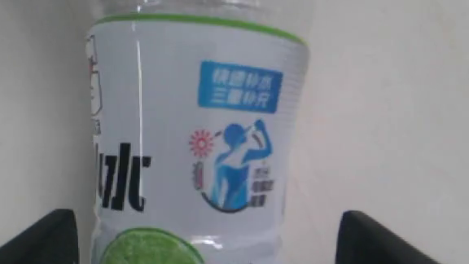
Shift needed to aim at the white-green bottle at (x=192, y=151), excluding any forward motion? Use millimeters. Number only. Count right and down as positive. [-3, -31]
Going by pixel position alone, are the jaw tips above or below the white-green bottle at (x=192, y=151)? below
